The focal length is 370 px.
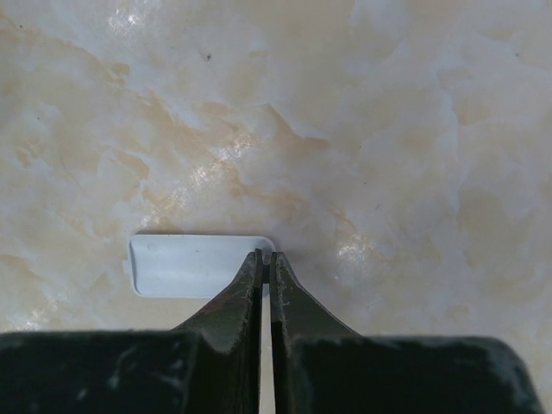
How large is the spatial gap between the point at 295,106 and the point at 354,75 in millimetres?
24

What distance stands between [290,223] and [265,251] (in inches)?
0.60

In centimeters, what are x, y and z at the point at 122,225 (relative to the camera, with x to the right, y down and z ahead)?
(-6.3, 0.8, 15.3)

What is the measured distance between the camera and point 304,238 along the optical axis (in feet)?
0.496

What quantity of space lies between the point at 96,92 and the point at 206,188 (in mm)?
55

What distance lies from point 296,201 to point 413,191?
46mm

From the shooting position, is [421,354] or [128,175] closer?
[421,354]

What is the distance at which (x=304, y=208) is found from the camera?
14.9 centimetres

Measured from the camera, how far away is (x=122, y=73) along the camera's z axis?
140 millimetres

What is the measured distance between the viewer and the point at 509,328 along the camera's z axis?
156 millimetres

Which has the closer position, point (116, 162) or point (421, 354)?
point (421, 354)

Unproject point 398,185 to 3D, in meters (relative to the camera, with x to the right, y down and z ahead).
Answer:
(0.048, -0.008, 0.145)

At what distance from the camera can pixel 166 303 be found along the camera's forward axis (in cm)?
16.0

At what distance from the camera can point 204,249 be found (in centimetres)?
15.2

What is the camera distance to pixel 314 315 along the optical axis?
0.285ft

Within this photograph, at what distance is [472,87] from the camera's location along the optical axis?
136 mm

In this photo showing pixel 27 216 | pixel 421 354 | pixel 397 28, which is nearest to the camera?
pixel 421 354
